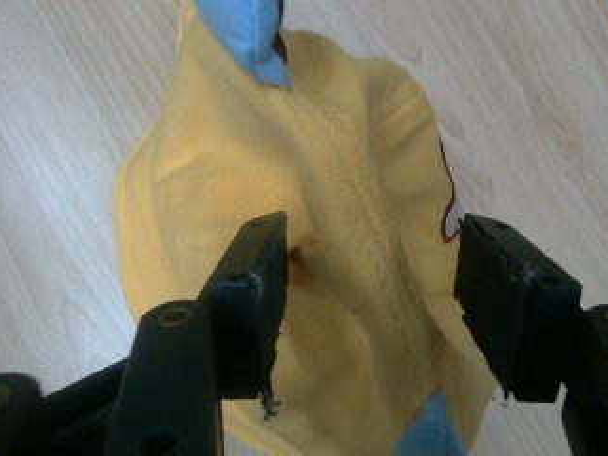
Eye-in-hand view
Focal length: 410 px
The camera sees point (2, 236) at a depth of 8.0 inches.
The camera's distance to point (208, 329) comes out to 2.7 inches.
Point (521, 183) sits deeper in the scene than point (69, 373), by 1.4 inches.
Point (586, 149) lies at roughly 9.6 inches from the camera.
The depth of point (561, 59) is 9.7 inches.
Straight-line distance, point (521, 183) to point (561, 59): 3.4 inches.
